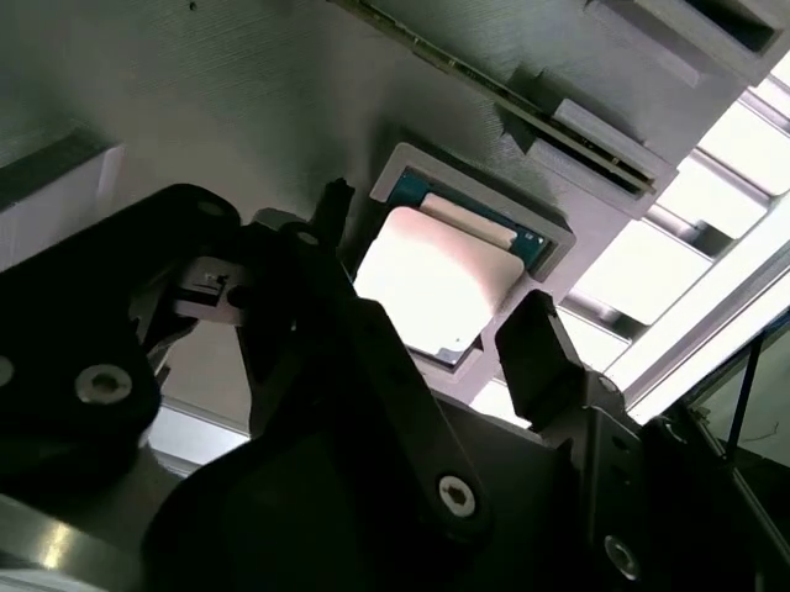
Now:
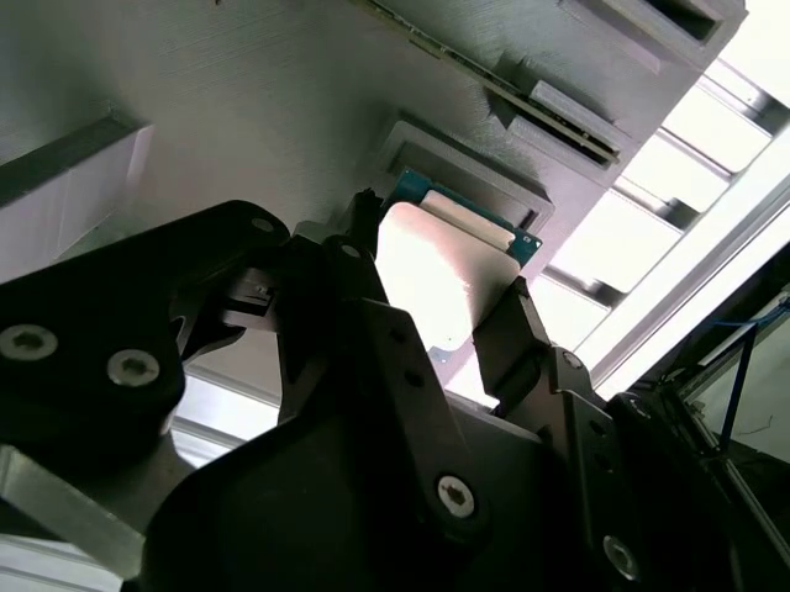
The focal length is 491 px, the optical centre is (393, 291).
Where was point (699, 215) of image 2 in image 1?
[733, 241]
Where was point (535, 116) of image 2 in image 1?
[557, 139]
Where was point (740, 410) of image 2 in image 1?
[746, 417]
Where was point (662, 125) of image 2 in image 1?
[697, 145]
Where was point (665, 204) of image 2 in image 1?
[692, 227]
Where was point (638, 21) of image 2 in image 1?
[682, 30]
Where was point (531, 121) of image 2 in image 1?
[553, 145]
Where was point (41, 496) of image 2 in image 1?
on the gripper
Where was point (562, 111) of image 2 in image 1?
[589, 133]
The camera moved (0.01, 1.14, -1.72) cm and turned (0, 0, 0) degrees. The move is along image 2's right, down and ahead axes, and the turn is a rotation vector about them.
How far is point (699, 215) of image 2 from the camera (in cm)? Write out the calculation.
Same point in image 1: (733, 241)
Lens distortion: small
With the camera's turn undone = (733, 241) rotated by (0, 0, 0) degrees = (733, 241)
Disparity in x = 733 - 699 = 34 px
Pixels from centre = 733 - 393 = 340 px
Depth = (focal length × move right - pixels from centre × move ahead) / disparity = (491 × 0.01 - 340 × (-1.72)) / 34 = (4.91 - (-584.8)) / 34 = 589.71 / 34 = 17.3 cm
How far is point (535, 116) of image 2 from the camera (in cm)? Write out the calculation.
Same point in image 1: (557, 139)
Lens distortion: small
With the camera's turn undone = (557, 139) rotated by (0, 0, 0) degrees = (557, 139)
Disparity in y = 139 - 116 = 23 px
Pixels from centre = 139 - 291 = -152 px
Depth = (focal length × move down - pixels from centre × move ahead) / disparity = (491 × 1.14 - (-152) × (-1.72)) / 23 = (559.74 - 261.44) / 23 = 298.3 / 23 = 13.0 cm
